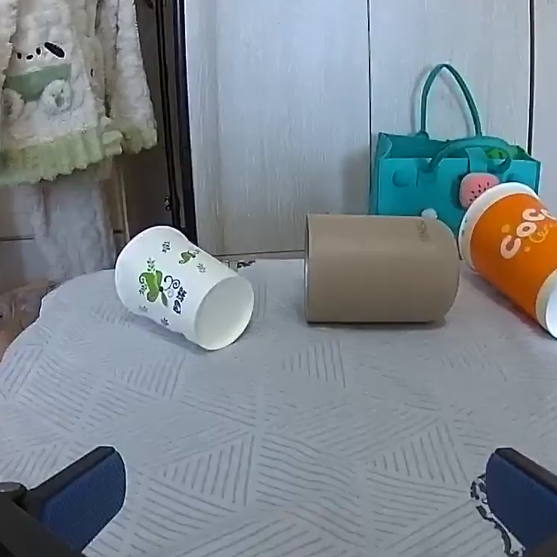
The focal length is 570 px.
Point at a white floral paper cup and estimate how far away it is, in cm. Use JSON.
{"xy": [183, 288], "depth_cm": 35.2}
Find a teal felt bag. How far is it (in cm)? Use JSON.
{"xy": [451, 174], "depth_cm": 89.5}
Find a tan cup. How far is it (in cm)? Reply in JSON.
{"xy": [379, 268], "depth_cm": 36.9}
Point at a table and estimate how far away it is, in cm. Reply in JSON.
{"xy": [331, 414], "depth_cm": 30.2}
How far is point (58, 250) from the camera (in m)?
1.05
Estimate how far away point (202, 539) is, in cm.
21.6
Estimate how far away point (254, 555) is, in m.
0.21
